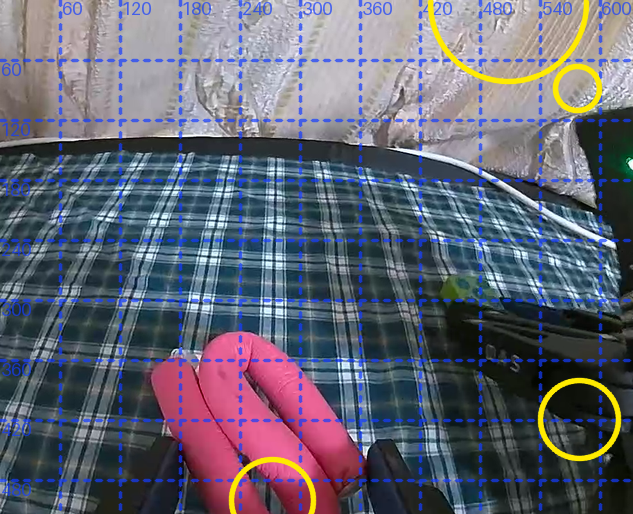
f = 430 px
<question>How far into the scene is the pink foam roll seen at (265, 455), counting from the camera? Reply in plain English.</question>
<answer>The estimated depth of the pink foam roll seen at (265, 455) from the camera is 4.0 inches.</answer>
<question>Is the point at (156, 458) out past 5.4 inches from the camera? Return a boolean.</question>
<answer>False</answer>
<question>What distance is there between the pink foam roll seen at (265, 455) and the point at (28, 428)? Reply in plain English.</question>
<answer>The vector from the pink foam roll seen at (265, 455) to the point at (28, 428) has a length of 4.7 inches.</answer>
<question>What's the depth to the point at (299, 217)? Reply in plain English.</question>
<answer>The distance from the camera to the point at (299, 217) comes out to 11.6 inches.</answer>
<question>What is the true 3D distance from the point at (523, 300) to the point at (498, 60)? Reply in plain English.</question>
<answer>The actual distance between the point at (523, 300) and the point at (498, 60) is close to 8.6 inches.</answer>
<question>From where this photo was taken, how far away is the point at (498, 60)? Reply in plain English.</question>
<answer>The point at (498, 60) is at a depth of 13.1 inches.</answer>
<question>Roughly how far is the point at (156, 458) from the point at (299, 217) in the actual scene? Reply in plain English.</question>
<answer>Measured in 3D, the distance from the point at (156, 458) to the point at (299, 217) is 8.7 inches.</answer>
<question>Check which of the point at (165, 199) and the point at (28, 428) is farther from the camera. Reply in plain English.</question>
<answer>Between the point at (28, 428) and the point at (165, 199), the one that lies farther from the camera is the point at (165, 199).</answer>
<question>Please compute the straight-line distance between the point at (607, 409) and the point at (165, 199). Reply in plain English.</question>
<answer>The distance separating the point at (607, 409) and the point at (165, 199) is roughly 11.3 inches.</answer>
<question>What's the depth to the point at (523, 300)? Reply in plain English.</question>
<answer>In this image, the depth of the point at (523, 300) is roughly 10.7 inches.</answer>
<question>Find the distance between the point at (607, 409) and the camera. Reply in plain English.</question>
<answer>From the look of it, the point at (607, 409) is 4.0 inches from the camera.</answer>
